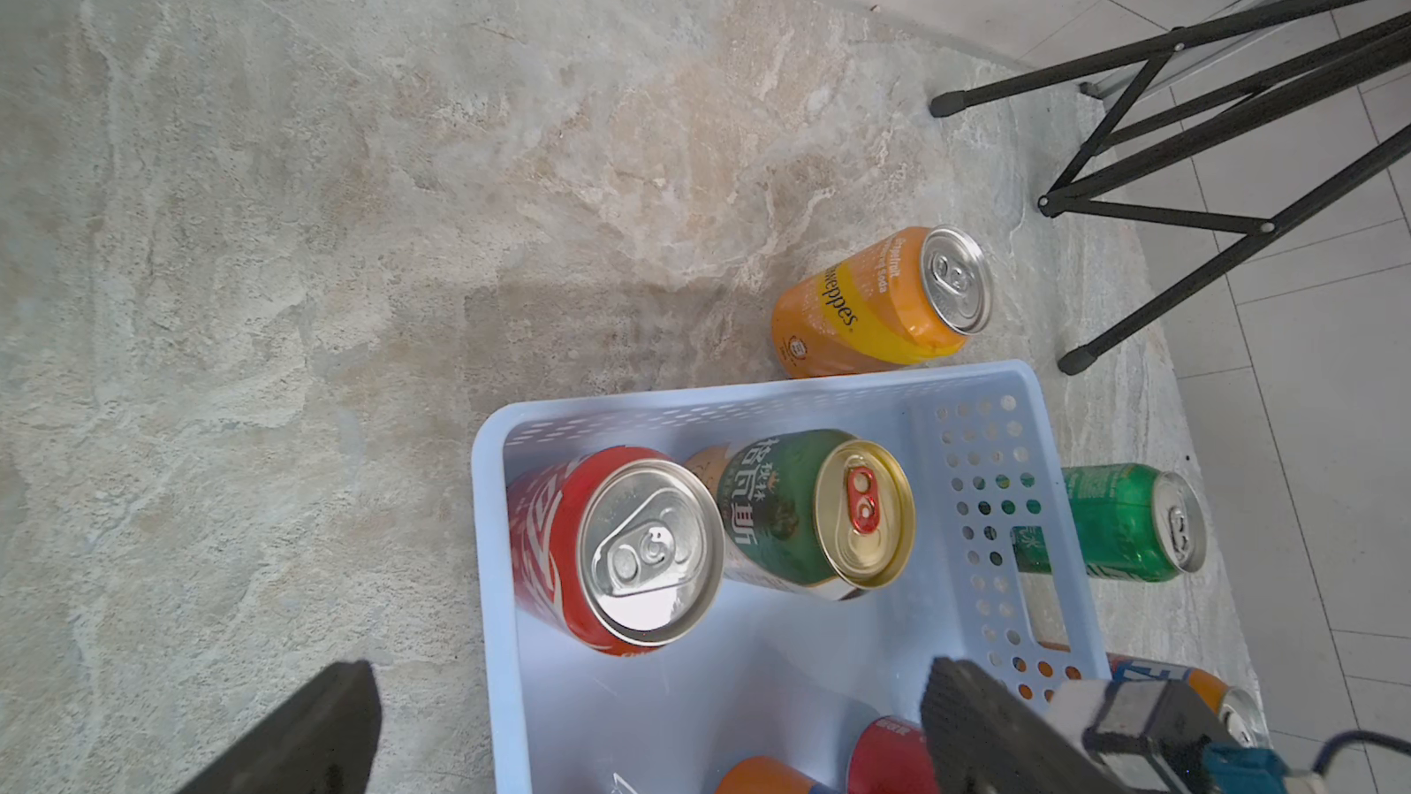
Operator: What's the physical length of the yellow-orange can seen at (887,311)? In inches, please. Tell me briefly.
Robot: About 4.6 inches, I think.
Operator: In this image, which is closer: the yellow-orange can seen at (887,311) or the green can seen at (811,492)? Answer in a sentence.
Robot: The green can is nearer the lens.
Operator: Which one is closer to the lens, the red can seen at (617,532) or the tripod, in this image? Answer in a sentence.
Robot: The red can is the nearer one.
